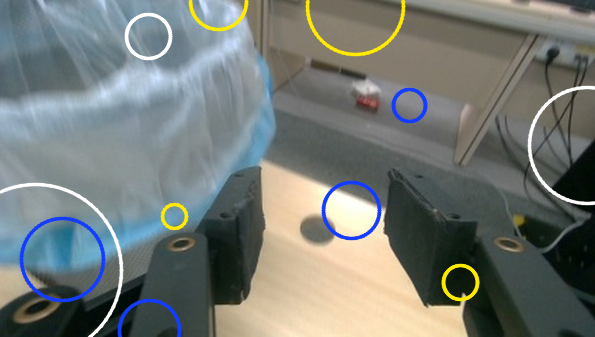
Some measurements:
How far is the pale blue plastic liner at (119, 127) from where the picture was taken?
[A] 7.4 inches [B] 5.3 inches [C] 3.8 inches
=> B
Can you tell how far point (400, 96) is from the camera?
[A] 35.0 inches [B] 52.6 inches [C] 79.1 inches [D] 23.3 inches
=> C
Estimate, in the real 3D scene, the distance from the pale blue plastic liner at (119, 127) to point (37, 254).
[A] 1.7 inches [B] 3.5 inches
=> B
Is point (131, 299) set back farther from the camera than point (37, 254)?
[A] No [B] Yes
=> A
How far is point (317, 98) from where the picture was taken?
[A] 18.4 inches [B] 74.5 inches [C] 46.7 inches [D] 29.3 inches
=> B
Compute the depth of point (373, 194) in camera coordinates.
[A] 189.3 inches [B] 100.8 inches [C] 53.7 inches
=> C
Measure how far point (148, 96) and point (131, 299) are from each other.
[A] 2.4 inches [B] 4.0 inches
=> B
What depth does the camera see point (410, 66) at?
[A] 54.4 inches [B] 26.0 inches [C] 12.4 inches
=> A
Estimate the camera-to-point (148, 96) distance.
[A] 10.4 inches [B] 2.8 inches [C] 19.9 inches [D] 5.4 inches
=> D
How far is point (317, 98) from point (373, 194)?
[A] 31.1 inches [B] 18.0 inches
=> A
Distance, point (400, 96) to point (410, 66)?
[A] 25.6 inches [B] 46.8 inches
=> A
